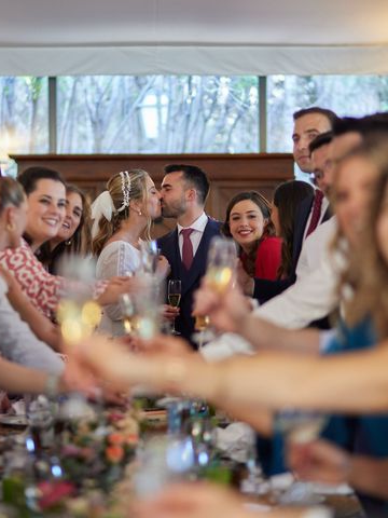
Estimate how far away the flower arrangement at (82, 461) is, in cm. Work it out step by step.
Endpoints: (31, 439), (140, 439)
Real span ≈ 25.2 cm
Span in the image = 140 - 31 = 109 px
Focal length ≈ 1040 px
Depth = focal length * real span / span in the image = 1040 * 25.2 / 109 = 240.4 cm
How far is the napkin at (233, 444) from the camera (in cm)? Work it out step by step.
Endpoints: (236, 422), (236, 461)
Real span ≈ 11.2 cm
Span in the image = 461 - 422 = 39 px
Depth = focal length * real span / span in the image = 1040 * 11.2 / 39 = 298.7 cm
